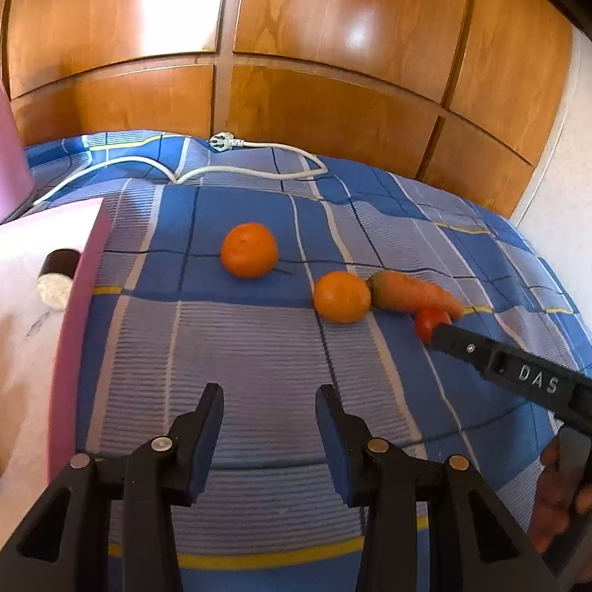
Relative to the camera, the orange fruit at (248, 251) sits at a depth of 0.18 metres.
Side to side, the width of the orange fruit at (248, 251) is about 0.04 metres.
